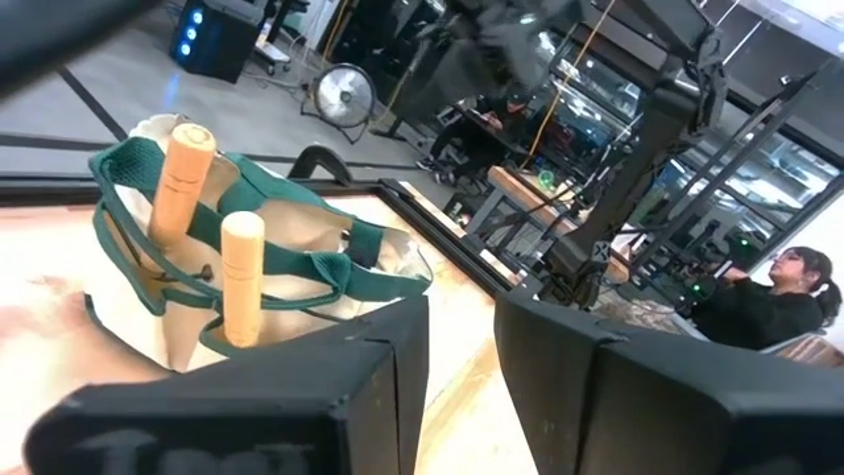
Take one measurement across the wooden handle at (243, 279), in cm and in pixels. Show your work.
Physical size ≈ 1.6 cm
Endpoints: (223, 279), (261, 279)
Apparent size = 261 − 223 = 38 px
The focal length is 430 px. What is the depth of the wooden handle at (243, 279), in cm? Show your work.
Distance from the camera = focal length × physical size ÷ apparent size = 430 × 1.6 ÷ 38 = 18.1 cm
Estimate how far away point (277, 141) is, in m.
2.916
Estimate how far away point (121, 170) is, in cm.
20.7
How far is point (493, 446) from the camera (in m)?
0.424
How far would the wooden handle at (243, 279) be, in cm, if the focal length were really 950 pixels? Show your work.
Distance from the camera = focal length × physical size ÷ apparent size = 950 × 1.6 ÷ 38 = 40.0 cm
